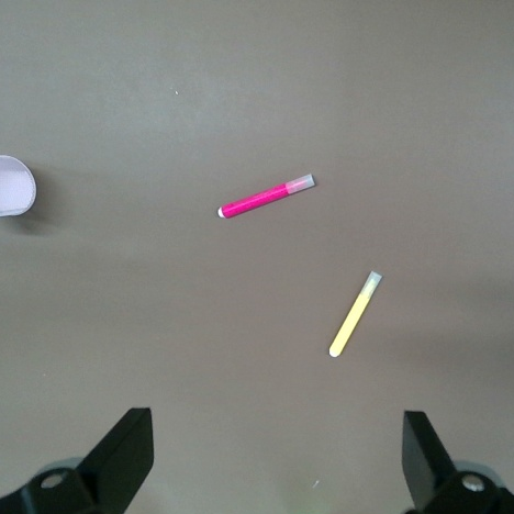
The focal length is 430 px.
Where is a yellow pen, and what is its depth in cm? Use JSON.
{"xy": [367, 291], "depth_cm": 57.9}
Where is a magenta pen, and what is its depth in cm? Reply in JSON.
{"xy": [305, 181], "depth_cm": 55.6}
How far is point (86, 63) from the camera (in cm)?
54.9
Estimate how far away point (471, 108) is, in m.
0.521
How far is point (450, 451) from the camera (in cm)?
62.3
